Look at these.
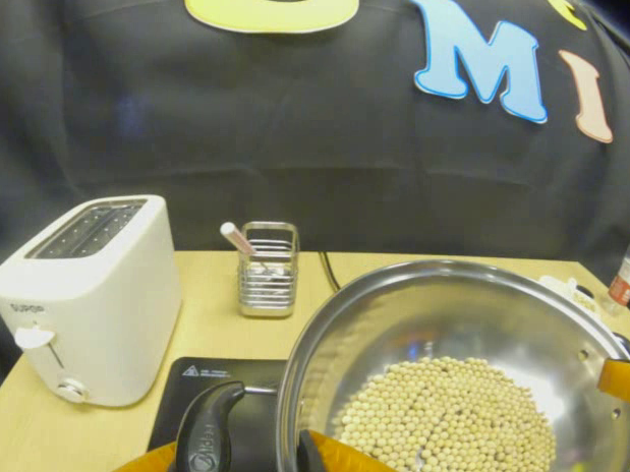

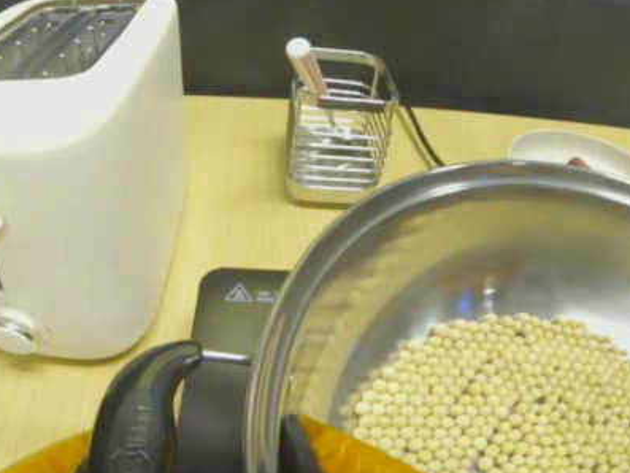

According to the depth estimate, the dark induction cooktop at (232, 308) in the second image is 25.3 centimeters from the camera.
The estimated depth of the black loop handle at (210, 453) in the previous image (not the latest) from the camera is 8.5 centimeters.
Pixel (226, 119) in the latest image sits 51.3 centimeters from the camera.
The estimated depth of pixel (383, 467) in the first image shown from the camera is 8.8 centimeters.
